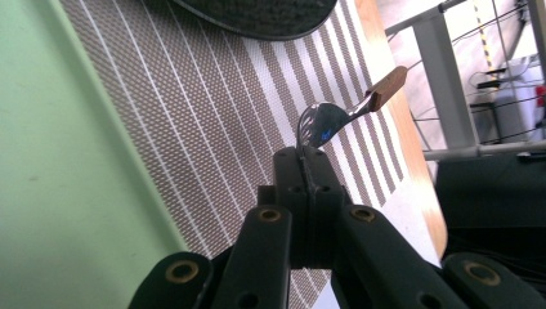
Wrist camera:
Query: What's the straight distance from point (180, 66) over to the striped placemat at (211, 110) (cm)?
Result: 2.6 centimetres
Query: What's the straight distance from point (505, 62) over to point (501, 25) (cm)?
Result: 34.5 centimetres
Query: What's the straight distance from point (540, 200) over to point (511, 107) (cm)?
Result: 121.4 centimetres
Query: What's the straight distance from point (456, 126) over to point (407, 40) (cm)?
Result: 95.1 centimetres
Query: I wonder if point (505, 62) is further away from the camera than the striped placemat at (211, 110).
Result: yes
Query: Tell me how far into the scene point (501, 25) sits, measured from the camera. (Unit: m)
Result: 2.495 metres
